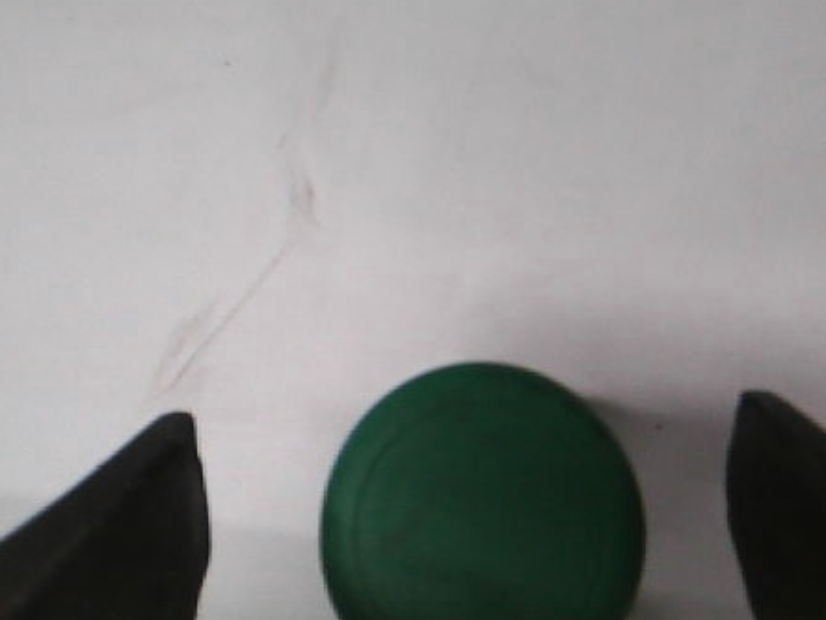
**Question:** Tell me the gap between the fingertips and the green button. (in centimeters)
**Answer:** The green button is 1.5 cm away.

